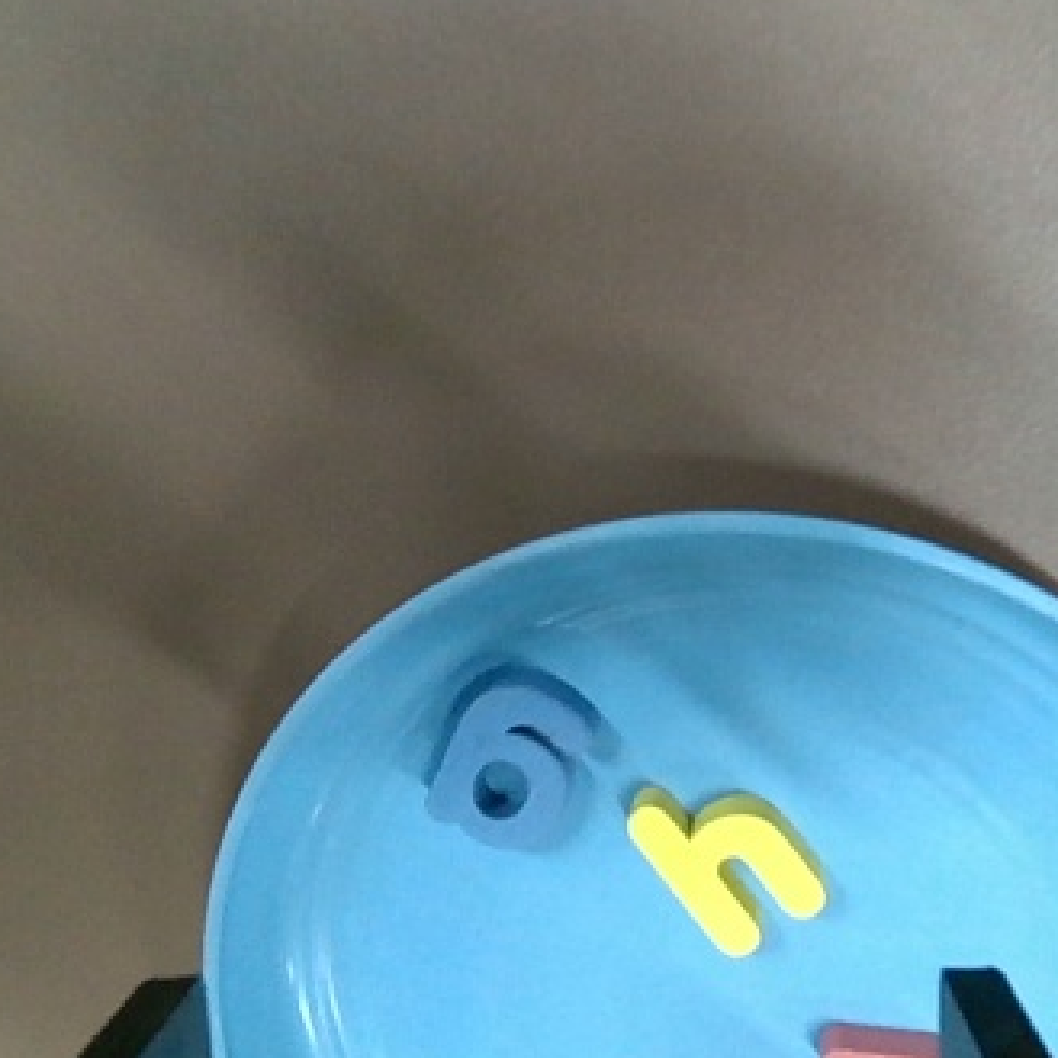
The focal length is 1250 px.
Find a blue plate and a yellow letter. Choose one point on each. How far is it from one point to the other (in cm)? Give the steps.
Blue plate: pixel (442, 1004), depth ≈ 24.1 cm
Yellow letter: pixel (741, 828), depth ≈ 21.7 cm
Difference across the image ≈ 6.9 cm
Depth difference = 24.1 - 21.7 = 2.4 cm
Total distance = √(difference across the image² + depth difference²) = √(6.9² + 2.4²) = 7.3 cm
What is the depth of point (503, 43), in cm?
20.2
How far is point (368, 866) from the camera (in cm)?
23.2
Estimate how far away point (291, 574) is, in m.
0.230
